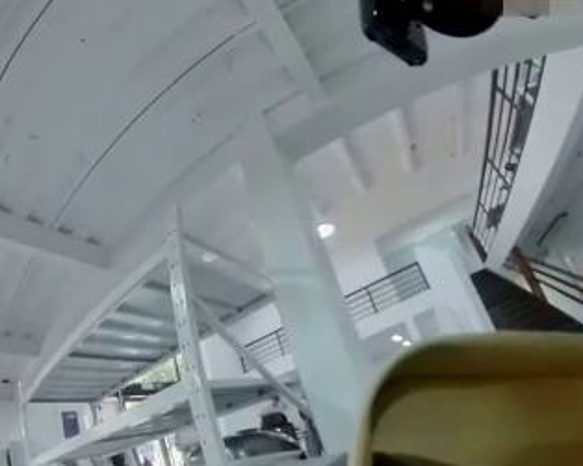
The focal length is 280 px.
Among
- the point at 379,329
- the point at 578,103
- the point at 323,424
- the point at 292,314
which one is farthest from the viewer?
the point at 379,329

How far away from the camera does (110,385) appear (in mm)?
1677

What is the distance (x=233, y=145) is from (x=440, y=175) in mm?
5703

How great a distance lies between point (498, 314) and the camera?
7.392 ft

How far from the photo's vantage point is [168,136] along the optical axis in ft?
5.59

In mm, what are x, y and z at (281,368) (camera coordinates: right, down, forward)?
(-303, 2876, 5618)

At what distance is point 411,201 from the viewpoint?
20.088 ft

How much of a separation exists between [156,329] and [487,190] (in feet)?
18.33

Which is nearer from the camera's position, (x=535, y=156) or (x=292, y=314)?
(x=292, y=314)

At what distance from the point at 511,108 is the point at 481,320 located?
8.516 feet

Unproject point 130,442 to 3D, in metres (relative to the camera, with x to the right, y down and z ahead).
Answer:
(-0.955, 1.059, 1.207)

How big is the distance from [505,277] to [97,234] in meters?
6.39

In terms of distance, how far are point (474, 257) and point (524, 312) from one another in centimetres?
244.4

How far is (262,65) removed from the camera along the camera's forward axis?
5.015 feet

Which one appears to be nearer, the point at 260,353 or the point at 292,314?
the point at 292,314

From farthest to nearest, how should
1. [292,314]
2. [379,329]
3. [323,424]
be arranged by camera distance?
[379,329], [292,314], [323,424]

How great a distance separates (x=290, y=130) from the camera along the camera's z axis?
5.255 feet

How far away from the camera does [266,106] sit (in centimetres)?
173.2

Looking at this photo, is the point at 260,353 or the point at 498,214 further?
the point at 260,353

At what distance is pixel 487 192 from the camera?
15.288 feet

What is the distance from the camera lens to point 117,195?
1889 millimetres

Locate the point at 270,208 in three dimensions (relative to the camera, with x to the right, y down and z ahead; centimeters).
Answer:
(-9.9, -11.3, 136.1)

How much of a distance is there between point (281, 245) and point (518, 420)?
1.16 m
